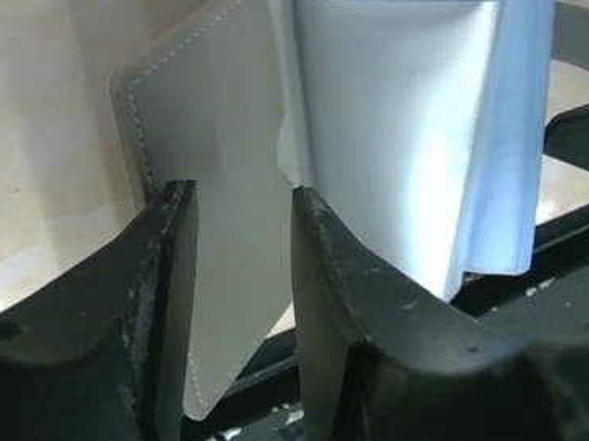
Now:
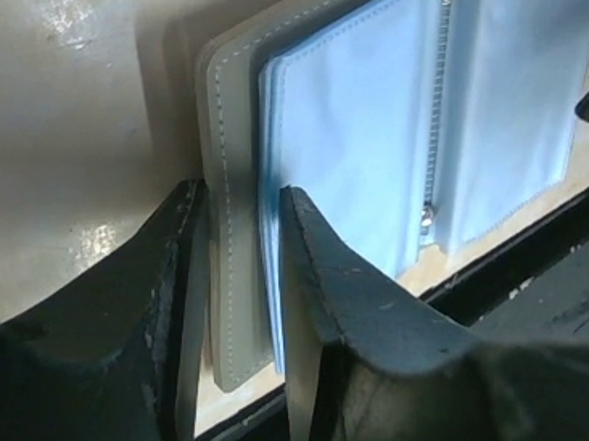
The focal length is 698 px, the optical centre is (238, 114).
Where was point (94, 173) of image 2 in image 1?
[95, 123]
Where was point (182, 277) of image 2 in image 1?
on the gripper
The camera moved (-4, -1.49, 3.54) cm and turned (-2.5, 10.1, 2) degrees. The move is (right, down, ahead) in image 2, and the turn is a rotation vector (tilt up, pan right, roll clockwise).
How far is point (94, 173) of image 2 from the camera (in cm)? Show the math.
In image 1: (95, 123)
Lens distortion: small
Without the rotation = (95, 123) rotated by (2.5, -10.1, -2) degrees = (-40, 100)
Disparity in x = -40 - 94 = -134 px
Pixels from centre = -40 - 238 = -278 px
Depth = (focal length * move right - pixels from centre * move ahead) / disparity = (698 * (-4) - (-278) * 3.54) / (-134) = (-2792 - (-984.12)) / (-134) = -1807.88 / (-134) = 13.5 cm
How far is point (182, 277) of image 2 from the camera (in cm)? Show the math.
In image 1: it moves with the camera, so can't triangulate
Estimated depth ~ 11.9 cm
